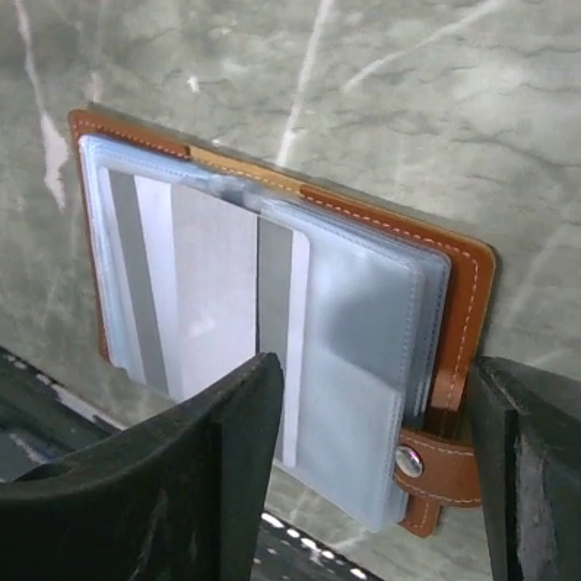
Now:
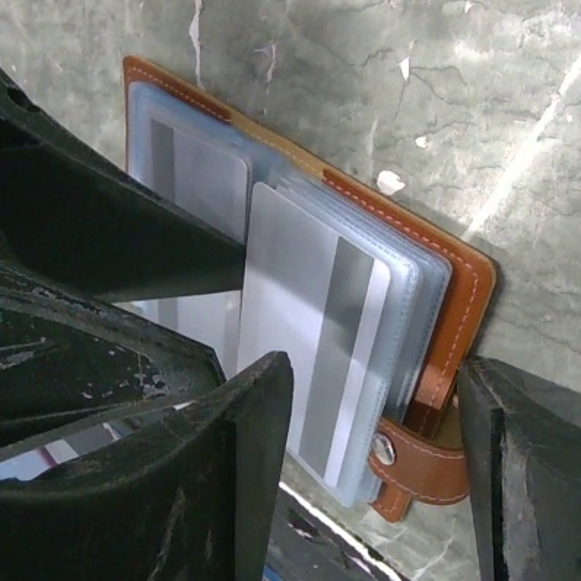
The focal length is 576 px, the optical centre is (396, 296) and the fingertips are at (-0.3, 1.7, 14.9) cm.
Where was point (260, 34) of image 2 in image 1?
[82, 65]
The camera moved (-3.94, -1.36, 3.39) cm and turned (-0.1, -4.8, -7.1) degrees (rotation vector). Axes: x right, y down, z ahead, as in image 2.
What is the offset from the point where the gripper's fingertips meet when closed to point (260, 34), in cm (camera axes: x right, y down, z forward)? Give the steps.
Match in image 1: (82, 65)
Lens distortion: small
Corrected for the turn = (82, 65) rotated by (0.1, 4.8, 7.1) degrees = (171, 40)
Disparity in x = 171 - 260 = -89 px
Pixels from centre = 171 - 396 = -225 px
Depth = (focal length * move right - pixels from centre * move ahead) / disparity = (576 * (-3.94) - (-225) * 3.39) / (-89) = (-2269.44 - (-762.75)) / (-89) = -1506.69 / (-89) = 16.9 cm
Right of the camera = (x - centre x) * depth / focal length = (260 - 396) * 16.9 / 576 = -4.0 cm
Down from the camera = (y - centre y) * depth / focal length = (34 - 296) * 16.9 / 576 = -7.7 cm
Offset = (right, down, depth) - fingertips = (-4.0, -7.7, 16.9) - (-0.3, 1.7, 14.9) = (-3.7, -9.4, 2.0) cm
Between the fingers? no
